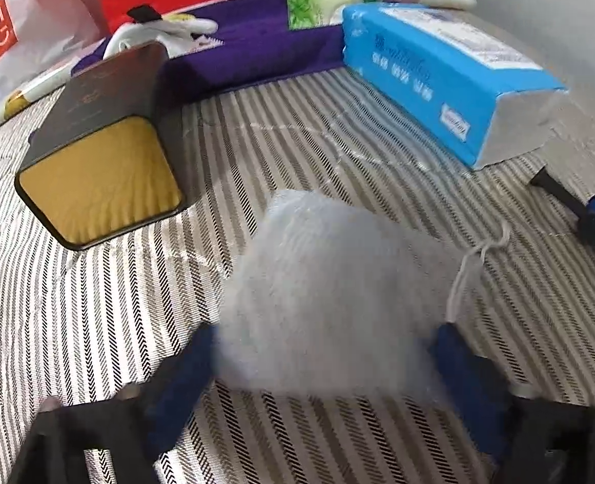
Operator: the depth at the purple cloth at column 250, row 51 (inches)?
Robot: 8.1 in
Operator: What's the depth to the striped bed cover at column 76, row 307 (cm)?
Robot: 13.0 cm
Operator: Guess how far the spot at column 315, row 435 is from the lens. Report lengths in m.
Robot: 0.096 m
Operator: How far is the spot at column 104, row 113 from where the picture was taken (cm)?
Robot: 11.0 cm
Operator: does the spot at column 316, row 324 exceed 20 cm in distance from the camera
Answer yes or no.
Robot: no
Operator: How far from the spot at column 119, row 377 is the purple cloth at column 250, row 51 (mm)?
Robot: 227 mm
